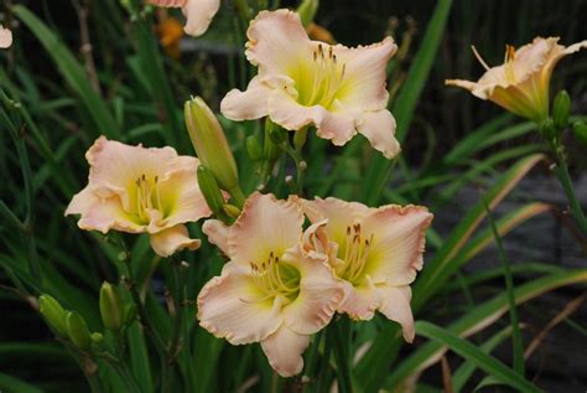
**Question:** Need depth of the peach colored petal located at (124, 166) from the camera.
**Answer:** About 40.9 inches

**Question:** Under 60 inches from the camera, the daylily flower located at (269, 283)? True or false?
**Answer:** True

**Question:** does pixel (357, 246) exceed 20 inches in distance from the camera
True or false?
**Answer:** True

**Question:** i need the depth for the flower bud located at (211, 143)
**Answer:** About 39.8 inches

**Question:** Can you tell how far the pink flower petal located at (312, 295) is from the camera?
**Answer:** About 36.9 inches

